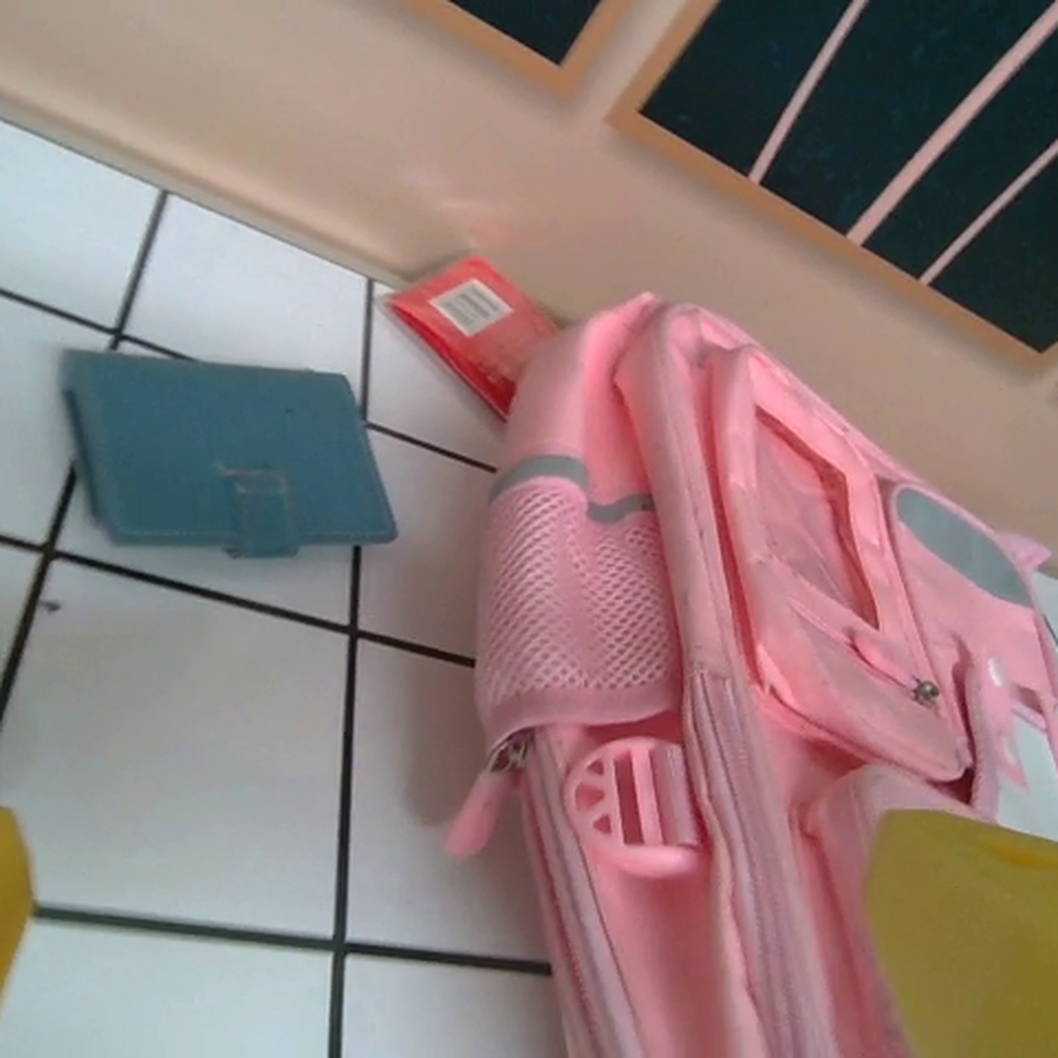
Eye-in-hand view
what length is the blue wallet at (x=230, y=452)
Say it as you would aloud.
one hundred six millimetres

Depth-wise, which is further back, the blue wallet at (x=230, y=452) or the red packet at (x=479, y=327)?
the red packet

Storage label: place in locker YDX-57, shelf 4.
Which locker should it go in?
It should go in locker YDX-57.

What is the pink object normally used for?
It is a backpack, used for carrying things like books and school supplies.

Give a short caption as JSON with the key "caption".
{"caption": "A pink backpack, a blue wallet and a red packet on white tiles"}

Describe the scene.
A pink backpack with a mesh side pocket lies on white tiles with dark grout lines. A blue wallet-like case with a strap lies to its left, and a red packet with a white label rests near the wall. Dark panels with pale curved stripes and light brown frames are on the beige wall behind.

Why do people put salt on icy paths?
Salt lowers the freezing point of water, which helps the ice melt.

